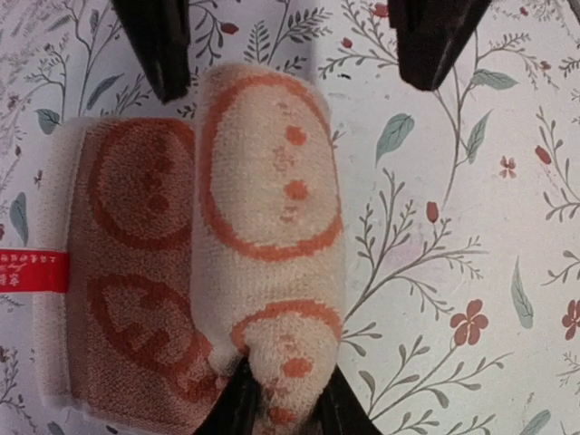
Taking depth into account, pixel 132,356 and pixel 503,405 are 16.2cm apart.
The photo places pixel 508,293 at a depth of 10.3cm.
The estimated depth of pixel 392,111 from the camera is 12.1cm.
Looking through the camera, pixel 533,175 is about 11.0cm away.
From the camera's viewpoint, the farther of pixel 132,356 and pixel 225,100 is pixel 132,356.
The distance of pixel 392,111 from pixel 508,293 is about 9.2cm.
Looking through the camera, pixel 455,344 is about 10.2cm away.
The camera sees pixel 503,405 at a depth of 9.4cm.
